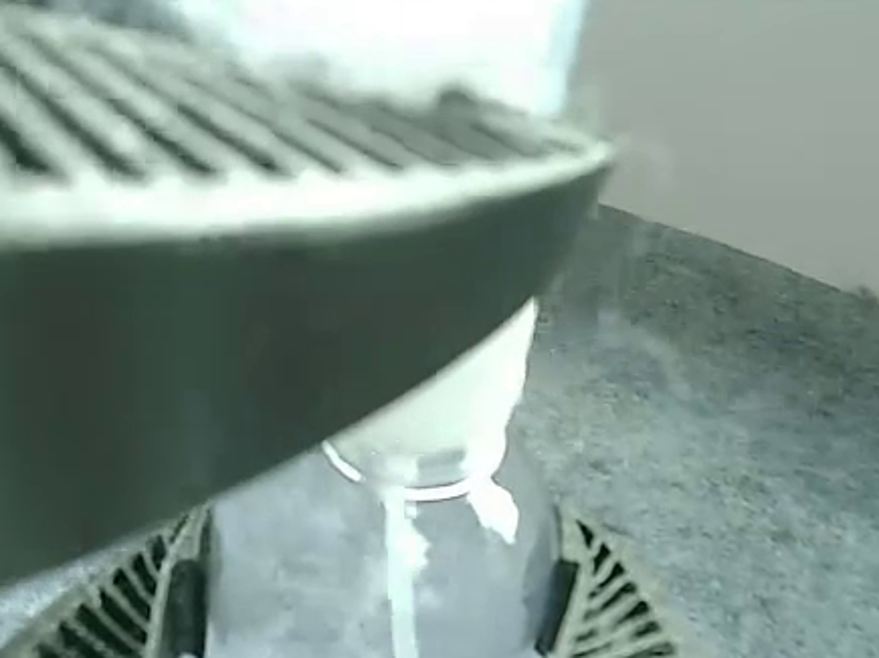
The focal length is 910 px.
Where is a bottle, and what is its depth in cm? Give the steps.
Location: (380, 574)
Endpoints: (211, 573), (550, 573)
Apparent size = 550 - 211 = 339 px
Real size ~ 4.0 cm
Depth = focal length * real size / apparent size = 910 * 4.0 / 339 = 10.7 cm
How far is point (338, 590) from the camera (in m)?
0.103
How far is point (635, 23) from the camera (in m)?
0.411
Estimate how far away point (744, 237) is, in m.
0.432
